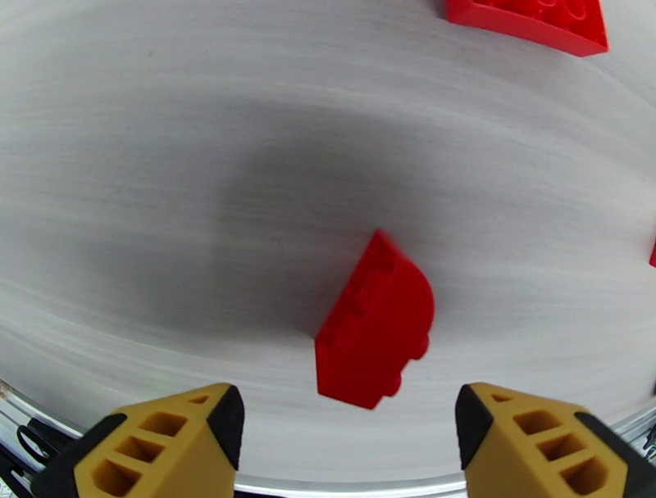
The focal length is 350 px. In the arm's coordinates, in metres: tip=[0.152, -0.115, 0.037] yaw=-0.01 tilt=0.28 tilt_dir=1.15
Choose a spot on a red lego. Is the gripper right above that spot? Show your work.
Red lego: pixel (376, 328)
Where the gripper would land: (345, 405)
Gap right in the image ~ 0.008 m
Gap up in the image ~ 0.026 m
Image right, in the arm's axes = (cos(yaw), sin(yaw)) = (cos(-0.01), sin(-0.01)) = (1.000, -0.010)
Image up, in the arm's axes = (-sin(yaw), cos(yaw)) = (0.010, 1.000)
Move = gap right * image right + gap up * image up = 0.008 * (1.000, -0.010) + 0.026 * (0.010, 1.000) = (0.008, 0.026) m
New position = tip + move = (0.152, -0.115) + (0.008, 0.026) = (0.160, -0.089) m
Length of the move = sqrt(0.008**2 + 0.026**2) = 0.027 m
Lined up (within 0.02 m)? 0.027 >= 0.02, so no
